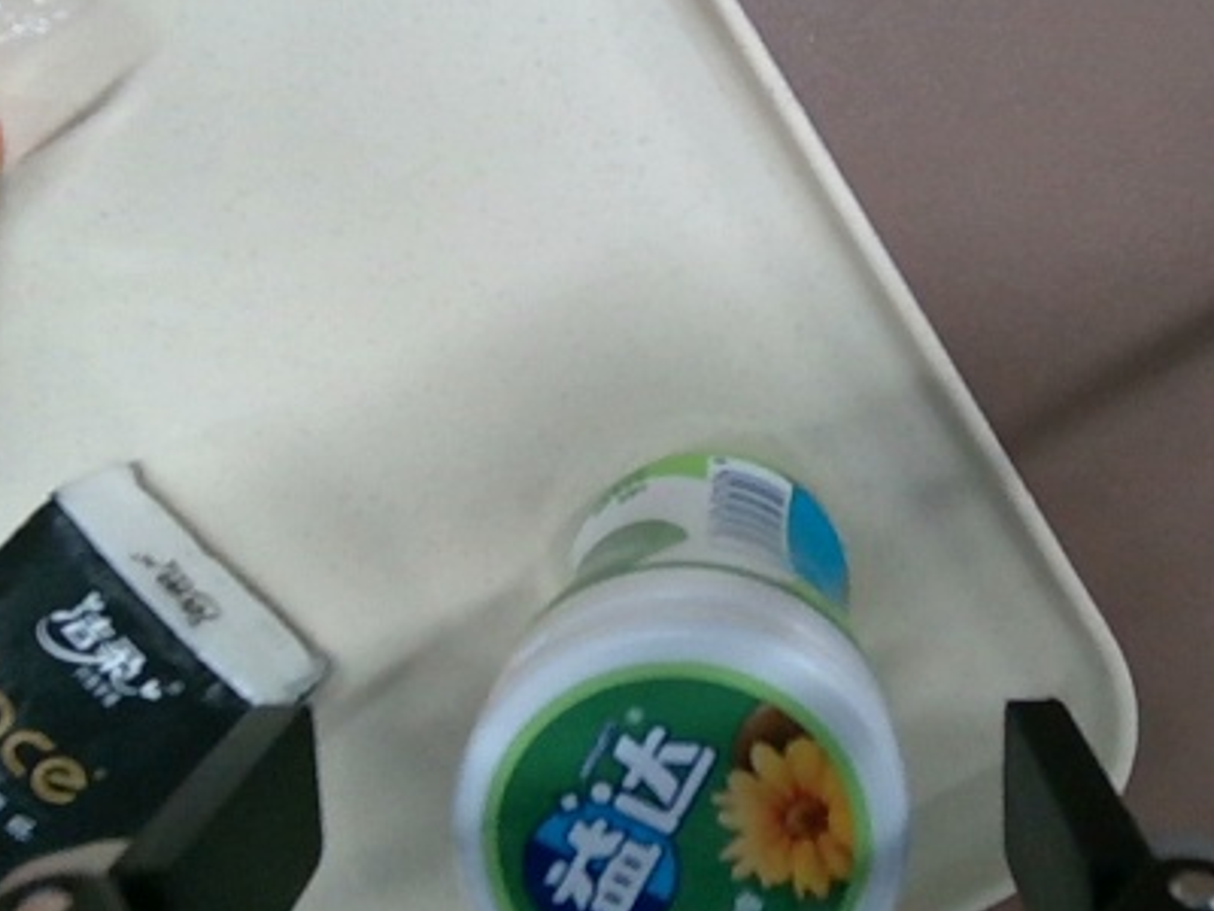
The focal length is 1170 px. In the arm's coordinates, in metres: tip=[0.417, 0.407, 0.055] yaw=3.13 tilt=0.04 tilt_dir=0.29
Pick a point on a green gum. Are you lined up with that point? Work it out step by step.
Green gum: pixel (681, 800)
Where the gripper would land: (671, 713)
Error right in the picture ~ 0.004 m
Error up in the picture ~ 0.000 m
Picture right, in the arm's axes = (cos(yaw), sin(yaw)) = (cos(3.13), sin(3.13)) = (-1.000, 0.012)
Picture up, in the arm's axes = (-sin(yaw), cos(yaw)) = (-0.012, -1.000)
Move = error right * picture right + error up * picture up = 0.004 * (-1.000, 0.012) + 0.000 * (-0.012, -1.000) = (-0.004, 0.000) m
New position = tip + move = (0.417, 0.407) + (-0.004, 0.000) = (0.413, 0.407) m
Length of the move = sqrt((-0.004)**2 + 0.000**2) = 0.004 m
Lined up (within 0.02 m)? 0.004 < 0.02, so yes
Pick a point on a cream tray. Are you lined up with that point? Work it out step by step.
Cream tray: pixel (432, 189)
Where the gripper would land: (671, 713)
Error right in the picture ~ -0.047 m
Error up in the picture ~ 0.067 m
Picture right, in the arm's axes = (cos(yaw), sin(yaw)) = (cos(3.13), sin(3.13)) = (-1.000, 0.012)
Picture up, in the arm's axes = (-sin(yaw), cos(yaw)) = (-0.012, -1.000)
Move = error right * picture right + error up * picture up = -0.047 * (-1.000, 0.012) + 0.067 * (-0.012, -1.000) = (0.046, -0.068) m
New position = tip + move = (0.417, 0.407) + (0.046, -0.068) = (0.463, 0.339) m
Length of the move = sqrt(0.046**2 + (-0.068)**2) = 0.082 m
Lined up (within 0.02 m)? 0.082 >= 0.02, so no
